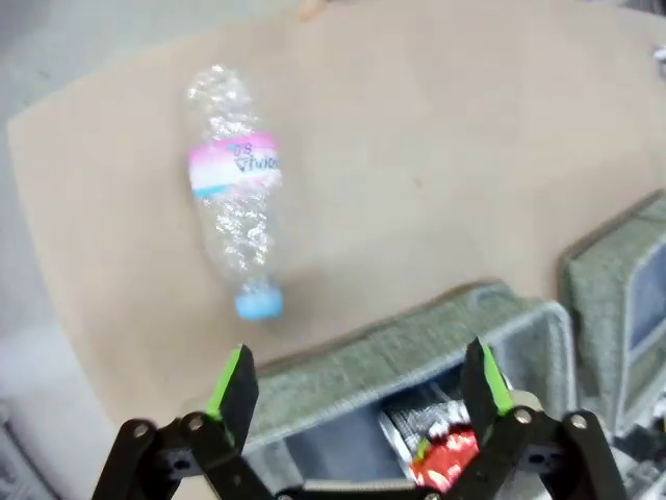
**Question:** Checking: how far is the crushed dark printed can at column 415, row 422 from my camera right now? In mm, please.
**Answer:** 280

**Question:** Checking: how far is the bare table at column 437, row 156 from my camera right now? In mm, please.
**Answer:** 306

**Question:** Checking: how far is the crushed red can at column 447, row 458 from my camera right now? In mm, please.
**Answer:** 293

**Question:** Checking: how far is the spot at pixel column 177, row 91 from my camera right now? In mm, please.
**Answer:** 254

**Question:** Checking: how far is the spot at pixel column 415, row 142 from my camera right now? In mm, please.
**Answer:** 300

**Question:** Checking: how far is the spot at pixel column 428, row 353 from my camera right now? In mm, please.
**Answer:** 247

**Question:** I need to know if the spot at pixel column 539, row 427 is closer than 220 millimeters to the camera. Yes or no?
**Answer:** yes

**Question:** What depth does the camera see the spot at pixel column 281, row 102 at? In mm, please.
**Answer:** 273

